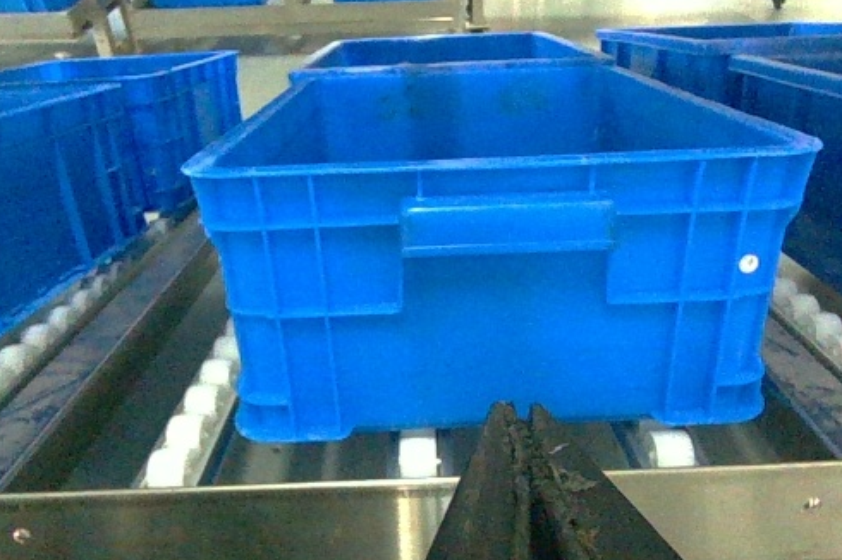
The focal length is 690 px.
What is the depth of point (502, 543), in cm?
7.0
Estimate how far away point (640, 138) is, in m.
0.605
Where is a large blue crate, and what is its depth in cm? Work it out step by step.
Pixel: (445, 241)
Edges: (223, 259), (782, 235)
Apparent span = sqrt((782 - 223)^2 + (259 - 235)^2) = 560 px
True span: about 28.7 cm
Distance = focal length * true span / apparent span = 690 * 28.7 / 560 = 35.4 cm
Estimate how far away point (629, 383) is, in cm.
39.1
